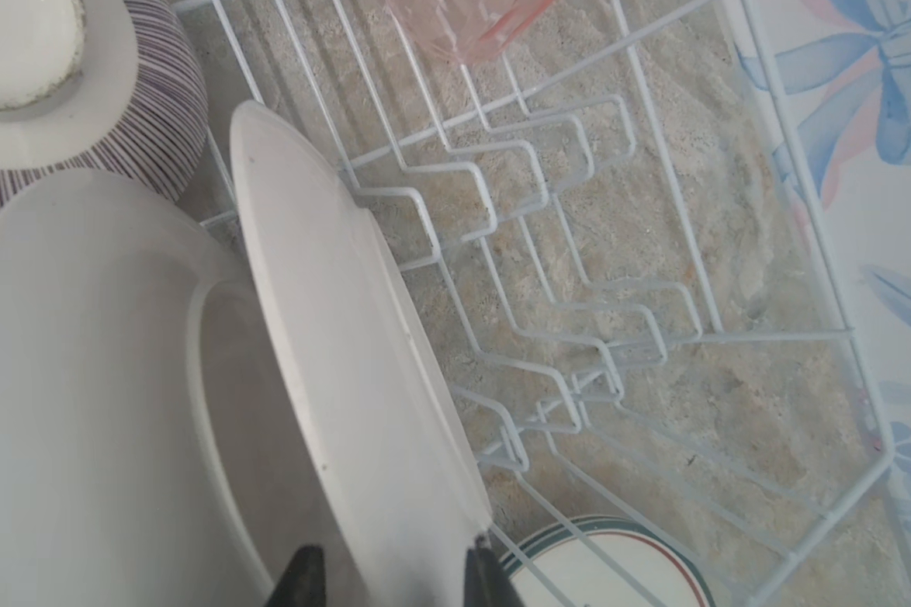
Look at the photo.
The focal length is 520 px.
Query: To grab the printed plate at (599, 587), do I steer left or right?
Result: Right
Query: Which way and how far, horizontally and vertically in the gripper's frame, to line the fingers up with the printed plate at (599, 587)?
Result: Right by 4.6 in; down by 7.4 in
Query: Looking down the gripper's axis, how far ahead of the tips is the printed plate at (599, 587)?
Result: 5.0 in
